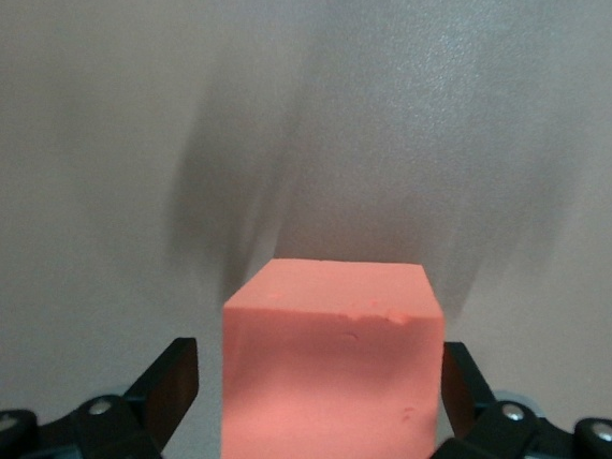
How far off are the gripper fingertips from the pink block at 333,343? 5.6 centimeters
